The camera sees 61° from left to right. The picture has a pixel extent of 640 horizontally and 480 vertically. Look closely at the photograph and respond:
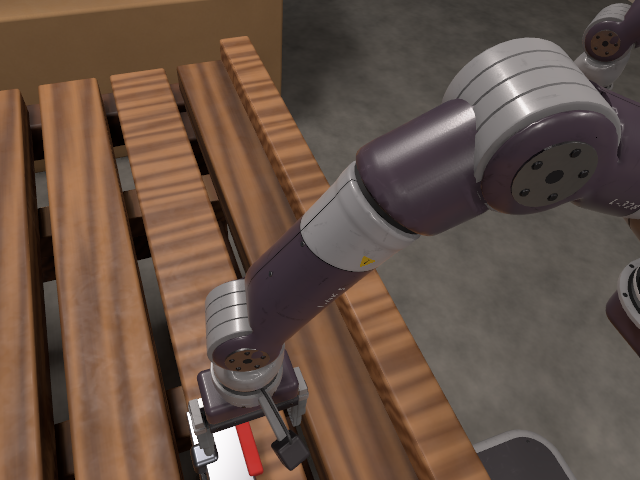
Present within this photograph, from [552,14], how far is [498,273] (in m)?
2.39

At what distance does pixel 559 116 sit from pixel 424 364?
0.62 m

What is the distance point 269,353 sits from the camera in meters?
0.45

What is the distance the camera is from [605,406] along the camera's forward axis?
1.86 metres

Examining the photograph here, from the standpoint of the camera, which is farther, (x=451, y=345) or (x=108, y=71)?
(x=108, y=71)

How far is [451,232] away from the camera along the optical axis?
7.647 ft

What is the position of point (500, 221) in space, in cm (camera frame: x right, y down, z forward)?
(79.2, -8.1, 239.4)

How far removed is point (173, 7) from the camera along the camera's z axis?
6.767ft

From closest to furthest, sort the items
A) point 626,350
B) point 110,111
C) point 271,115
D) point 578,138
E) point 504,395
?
point 578,138 < point 271,115 < point 110,111 < point 504,395 < point 626,350

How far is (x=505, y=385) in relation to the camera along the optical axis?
1.88m

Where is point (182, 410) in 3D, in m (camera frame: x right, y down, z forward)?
(-0.250, 0.310, 0.993)

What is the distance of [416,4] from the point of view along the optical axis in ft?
11.97

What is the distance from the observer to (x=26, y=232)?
1.05 metres

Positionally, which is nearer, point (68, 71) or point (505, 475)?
point (505, 475)

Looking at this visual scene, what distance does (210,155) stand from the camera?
122.4cm

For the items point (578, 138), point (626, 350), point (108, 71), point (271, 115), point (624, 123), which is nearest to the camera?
point (578, 138)

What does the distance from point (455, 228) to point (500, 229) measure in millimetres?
199

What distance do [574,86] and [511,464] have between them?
139.9 cm

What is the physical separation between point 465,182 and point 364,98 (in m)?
2.69

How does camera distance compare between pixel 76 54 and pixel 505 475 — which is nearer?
pixel 505 475

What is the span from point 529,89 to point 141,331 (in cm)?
78.4

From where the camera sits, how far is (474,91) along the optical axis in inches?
13.03

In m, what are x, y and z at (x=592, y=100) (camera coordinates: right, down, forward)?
(0.149, -0.076, 0.299)
